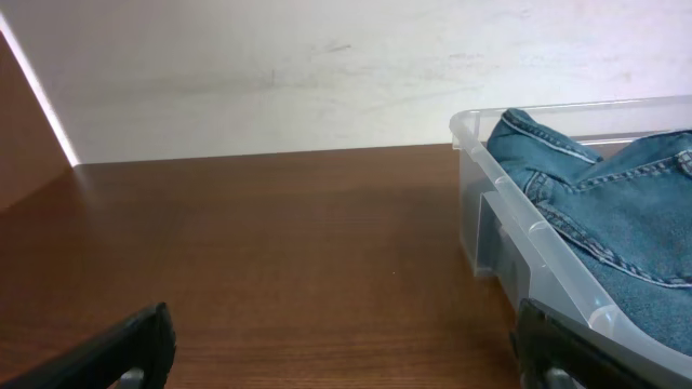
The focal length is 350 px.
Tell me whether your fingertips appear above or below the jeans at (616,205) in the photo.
below
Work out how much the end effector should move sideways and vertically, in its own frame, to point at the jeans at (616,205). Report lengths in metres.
0.202 m to the right; 0.049 m down
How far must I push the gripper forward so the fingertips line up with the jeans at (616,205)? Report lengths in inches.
6.3 in
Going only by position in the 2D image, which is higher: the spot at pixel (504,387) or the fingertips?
the fingertips
